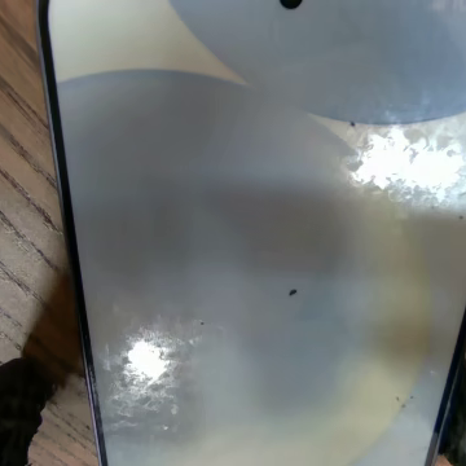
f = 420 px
| TCP vertical move in camera frame for the phone at pixel (282, 233) | up |
